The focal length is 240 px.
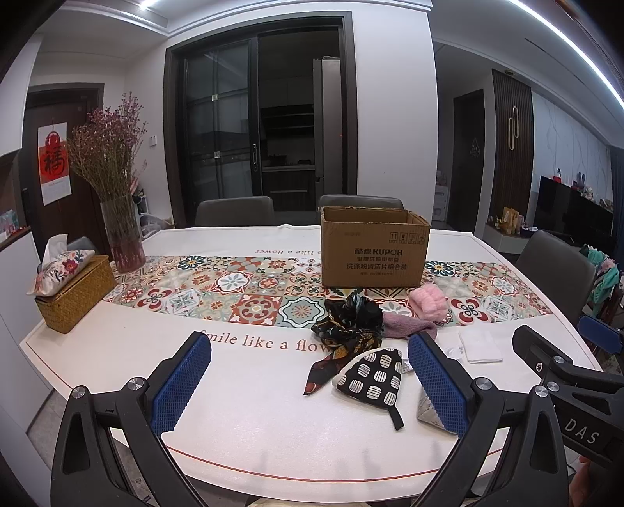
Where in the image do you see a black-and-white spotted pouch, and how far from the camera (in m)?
[372,376], 0.287 m

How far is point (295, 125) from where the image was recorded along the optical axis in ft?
10.98

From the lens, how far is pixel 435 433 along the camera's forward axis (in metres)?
0.22

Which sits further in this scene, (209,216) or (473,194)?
(473,194)

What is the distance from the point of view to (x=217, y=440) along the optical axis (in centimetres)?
22.4

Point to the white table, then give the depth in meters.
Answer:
(249, 429), 0.245 meters

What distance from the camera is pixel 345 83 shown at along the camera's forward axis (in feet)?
4.29

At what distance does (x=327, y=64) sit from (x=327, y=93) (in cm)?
26.0

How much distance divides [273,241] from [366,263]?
0.40 metres

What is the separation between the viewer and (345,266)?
509mm

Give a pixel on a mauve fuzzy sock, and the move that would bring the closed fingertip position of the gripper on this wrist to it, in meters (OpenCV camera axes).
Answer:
(405, 325), offset (0.165, 0.068, 0.246)

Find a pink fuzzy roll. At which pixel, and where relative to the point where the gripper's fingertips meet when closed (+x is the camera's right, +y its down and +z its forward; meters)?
(429, 302), offset (0.223, 0.034, 0.274)

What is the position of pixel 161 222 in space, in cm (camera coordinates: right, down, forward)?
(-128.7, -37.4, 178.2)

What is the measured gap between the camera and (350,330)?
0.35 metres

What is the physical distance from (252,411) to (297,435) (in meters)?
0.07

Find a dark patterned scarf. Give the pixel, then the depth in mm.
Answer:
(346, 332), 347 mm

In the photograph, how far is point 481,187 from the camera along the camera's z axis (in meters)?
2.37

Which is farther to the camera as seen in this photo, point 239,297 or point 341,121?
point 341,121

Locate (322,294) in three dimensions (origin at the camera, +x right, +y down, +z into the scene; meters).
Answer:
(0.028, 0.063, 0.520)

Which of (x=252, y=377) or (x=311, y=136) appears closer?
(x=252, y=377)

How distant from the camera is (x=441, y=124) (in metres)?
2.99

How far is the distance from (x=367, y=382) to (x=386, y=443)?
0.289ft

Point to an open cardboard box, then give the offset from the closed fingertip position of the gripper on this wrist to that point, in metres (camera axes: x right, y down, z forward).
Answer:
[372, 254], offset (0.132, -0.059, 0.360)
